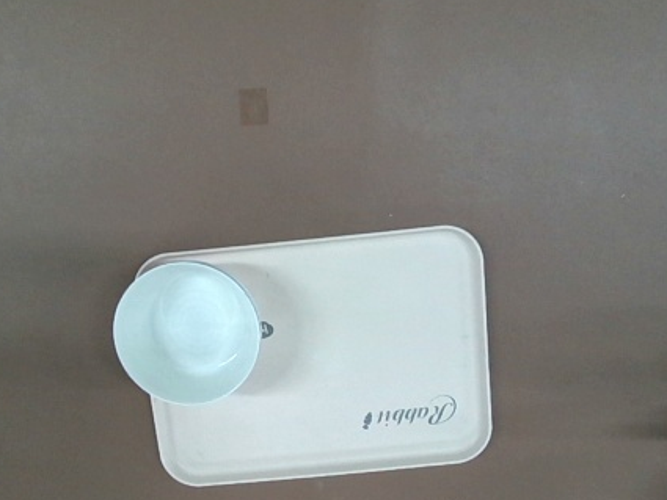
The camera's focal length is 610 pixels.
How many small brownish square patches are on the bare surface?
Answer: There is one small brownish square patch.
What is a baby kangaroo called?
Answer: A joey
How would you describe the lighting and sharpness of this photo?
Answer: Dim, dull lighting and slightly soft focus
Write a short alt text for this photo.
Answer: A pale round bowl sits on the corner of a light rectangular tray on a brown surface.
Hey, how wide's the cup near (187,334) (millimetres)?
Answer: approximately 119 mm
